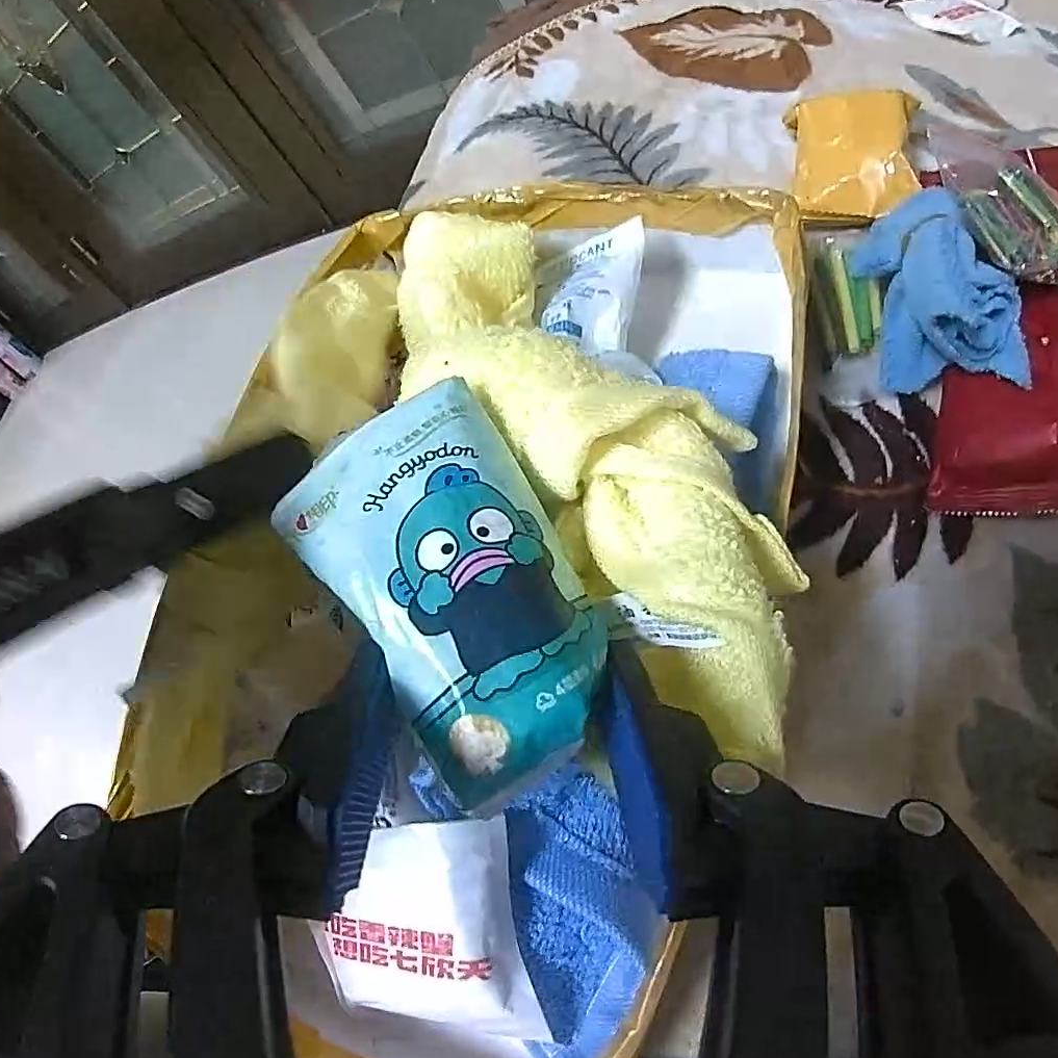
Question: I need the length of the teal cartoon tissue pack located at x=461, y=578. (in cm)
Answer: 7.5 cm

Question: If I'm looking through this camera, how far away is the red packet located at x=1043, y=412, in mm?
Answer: 129 mm

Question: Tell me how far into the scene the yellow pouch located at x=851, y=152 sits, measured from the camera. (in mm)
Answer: 194 mm

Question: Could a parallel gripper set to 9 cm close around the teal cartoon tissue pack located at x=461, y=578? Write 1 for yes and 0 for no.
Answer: 1

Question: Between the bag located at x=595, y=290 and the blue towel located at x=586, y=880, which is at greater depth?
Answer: the bag

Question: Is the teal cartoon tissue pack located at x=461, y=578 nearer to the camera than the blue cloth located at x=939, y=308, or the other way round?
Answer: the teal cartoon tissue pack

